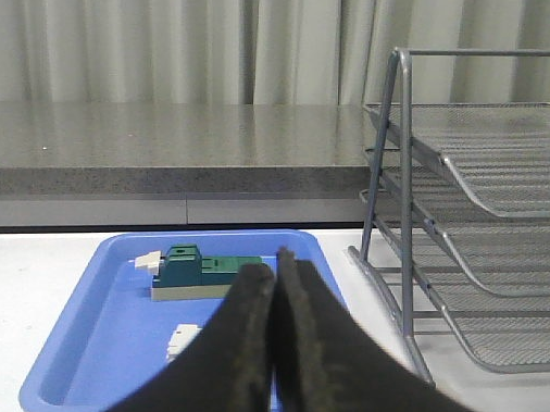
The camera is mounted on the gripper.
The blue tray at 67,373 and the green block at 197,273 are 16.4 centimeters apart.
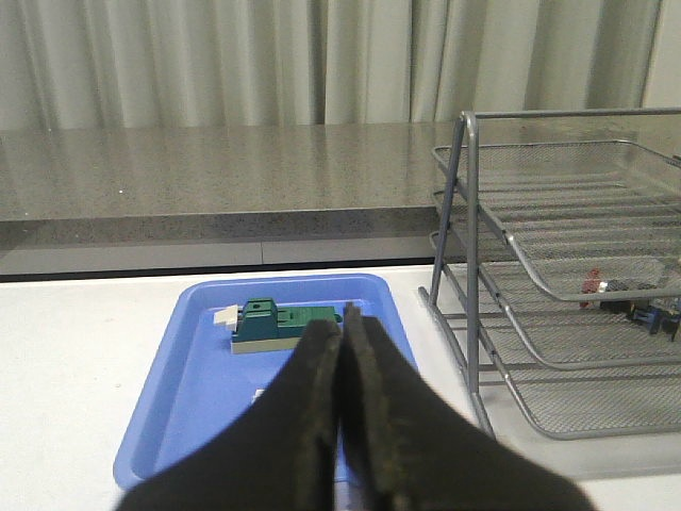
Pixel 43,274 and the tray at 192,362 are 33.3 centimeters apart.
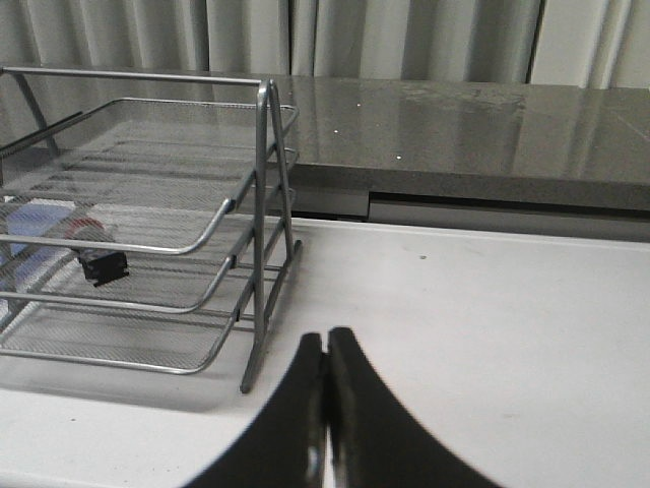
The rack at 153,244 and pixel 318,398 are 34.5 centimeters apart.
